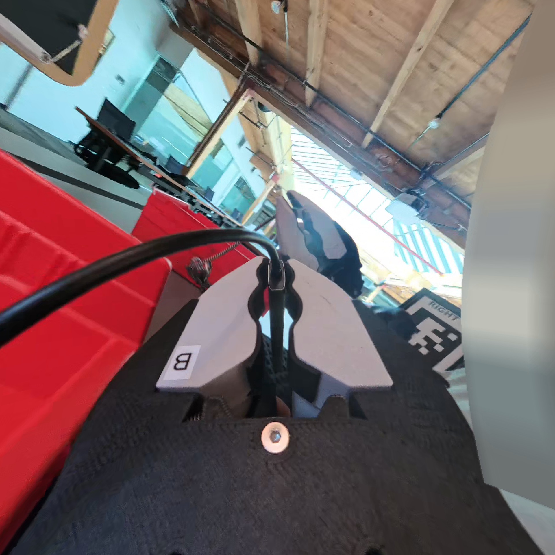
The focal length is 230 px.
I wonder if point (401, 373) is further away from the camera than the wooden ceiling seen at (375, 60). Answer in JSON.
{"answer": false}
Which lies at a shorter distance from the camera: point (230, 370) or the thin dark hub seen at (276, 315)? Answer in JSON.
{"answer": "point (230, 370)"}
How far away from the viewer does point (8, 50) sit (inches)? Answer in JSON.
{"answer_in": 120.3}
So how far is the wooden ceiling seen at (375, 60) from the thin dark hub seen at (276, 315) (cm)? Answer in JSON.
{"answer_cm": 407.0}
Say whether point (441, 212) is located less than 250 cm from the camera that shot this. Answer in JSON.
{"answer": false}
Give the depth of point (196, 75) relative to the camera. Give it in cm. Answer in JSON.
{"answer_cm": 481.2}
